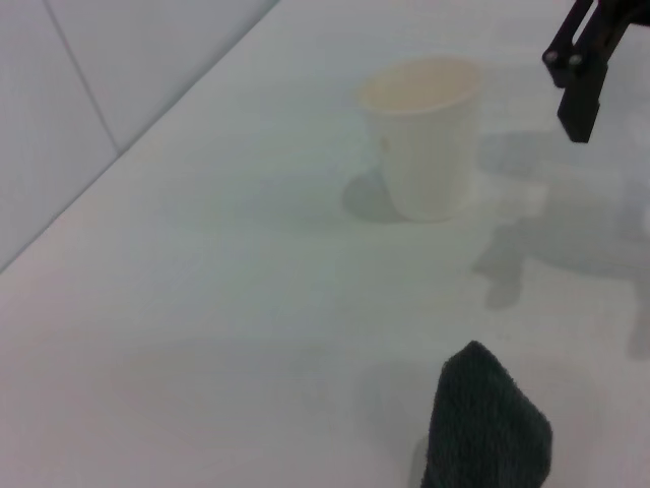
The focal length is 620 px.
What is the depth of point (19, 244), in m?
0.446
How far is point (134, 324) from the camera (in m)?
0.364
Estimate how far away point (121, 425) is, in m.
0.307
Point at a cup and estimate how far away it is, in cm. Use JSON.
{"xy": [432, 132], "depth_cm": 33.6}
